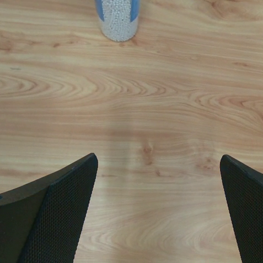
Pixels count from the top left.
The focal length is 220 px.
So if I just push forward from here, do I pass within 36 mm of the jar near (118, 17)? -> no
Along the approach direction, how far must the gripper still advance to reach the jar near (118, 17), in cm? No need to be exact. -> Looks like 21 cm.
